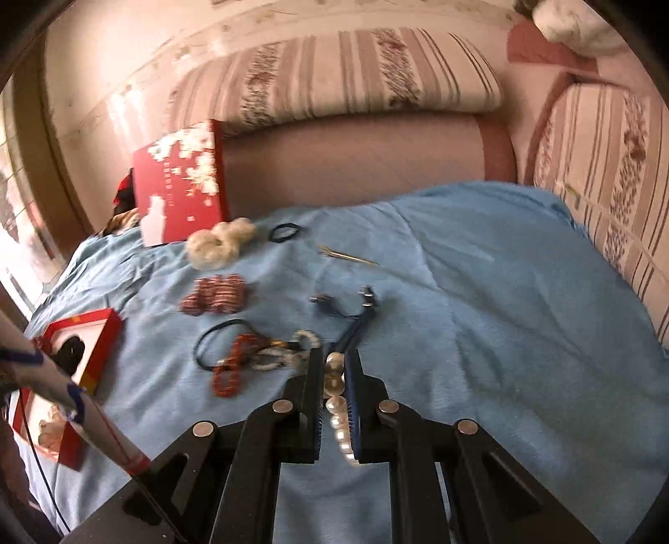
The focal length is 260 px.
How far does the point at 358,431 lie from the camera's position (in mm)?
64

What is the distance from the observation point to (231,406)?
0.205 meters

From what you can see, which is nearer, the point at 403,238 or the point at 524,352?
the point at 524,352

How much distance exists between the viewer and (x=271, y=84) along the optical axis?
0.377 metres

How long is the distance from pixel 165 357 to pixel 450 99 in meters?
0.603

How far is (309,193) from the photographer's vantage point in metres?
0.504

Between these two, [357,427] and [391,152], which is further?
[391,152]

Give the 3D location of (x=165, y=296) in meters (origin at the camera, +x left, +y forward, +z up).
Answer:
(0.249, 0.330, -0.014)

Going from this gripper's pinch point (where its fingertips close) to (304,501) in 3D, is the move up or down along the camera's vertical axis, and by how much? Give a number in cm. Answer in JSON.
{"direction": "down", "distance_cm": 11.8}

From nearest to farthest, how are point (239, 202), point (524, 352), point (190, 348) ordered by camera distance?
point (524, 352), point (190, 348), point (239, 202)

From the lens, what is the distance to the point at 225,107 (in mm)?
388

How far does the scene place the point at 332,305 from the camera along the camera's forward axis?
0.272 metres

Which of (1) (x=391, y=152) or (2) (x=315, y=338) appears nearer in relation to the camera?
(2) (x=315, y=338)

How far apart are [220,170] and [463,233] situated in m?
0.441

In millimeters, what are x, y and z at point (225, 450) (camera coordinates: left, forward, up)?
(29, 56, -45)

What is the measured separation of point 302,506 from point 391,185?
52.1 cm

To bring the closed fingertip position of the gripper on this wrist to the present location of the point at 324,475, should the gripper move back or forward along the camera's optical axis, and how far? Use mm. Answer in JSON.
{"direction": "forward", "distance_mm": 23}

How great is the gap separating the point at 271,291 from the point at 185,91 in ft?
1.883

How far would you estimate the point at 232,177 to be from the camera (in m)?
0.495

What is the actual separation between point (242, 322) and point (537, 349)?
0.301m

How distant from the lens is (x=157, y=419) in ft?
0.630

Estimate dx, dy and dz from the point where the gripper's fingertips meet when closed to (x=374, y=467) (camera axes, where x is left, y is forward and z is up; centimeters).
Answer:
(-3.1, 2.3, -9.5)

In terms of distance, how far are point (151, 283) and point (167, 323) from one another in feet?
0.496

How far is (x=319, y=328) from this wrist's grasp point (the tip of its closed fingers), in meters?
0.131

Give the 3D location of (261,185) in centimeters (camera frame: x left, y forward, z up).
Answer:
(14.6, 50.1, 21.7)

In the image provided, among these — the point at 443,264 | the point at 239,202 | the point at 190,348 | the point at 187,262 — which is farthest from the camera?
the point at 239,202

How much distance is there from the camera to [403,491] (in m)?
0.039
